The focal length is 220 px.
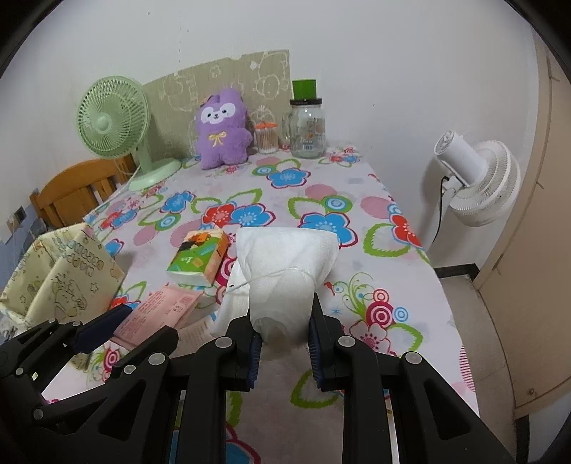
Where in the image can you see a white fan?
[478, 178]

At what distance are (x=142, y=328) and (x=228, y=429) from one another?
100 millimetres

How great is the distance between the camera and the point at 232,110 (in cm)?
45.2

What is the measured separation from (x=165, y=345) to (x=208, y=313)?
9.7 cm

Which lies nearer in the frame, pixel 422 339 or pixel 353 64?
pixel 422 339

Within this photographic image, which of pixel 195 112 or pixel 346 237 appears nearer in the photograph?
pixel 346 237

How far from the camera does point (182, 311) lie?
14.8 cm

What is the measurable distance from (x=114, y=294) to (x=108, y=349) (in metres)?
0.08

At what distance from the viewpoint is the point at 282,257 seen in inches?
4.43

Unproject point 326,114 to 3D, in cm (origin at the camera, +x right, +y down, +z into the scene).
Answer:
(11.7, -36.0, 52.3)

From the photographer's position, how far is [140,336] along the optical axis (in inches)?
4.54

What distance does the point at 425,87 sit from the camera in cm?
42.3

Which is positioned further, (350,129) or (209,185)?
(350,129)

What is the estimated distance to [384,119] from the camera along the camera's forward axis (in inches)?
20.24

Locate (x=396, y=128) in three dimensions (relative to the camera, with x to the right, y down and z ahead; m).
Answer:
(0.336, -0.348, 0.528)

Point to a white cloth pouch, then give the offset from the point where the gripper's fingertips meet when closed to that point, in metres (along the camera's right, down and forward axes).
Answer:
(286, 275), offset (0.000, -0.022, -0.028)

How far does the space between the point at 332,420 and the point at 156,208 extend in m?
0.44

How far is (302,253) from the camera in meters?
0.11

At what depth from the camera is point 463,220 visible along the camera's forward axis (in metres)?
0.48
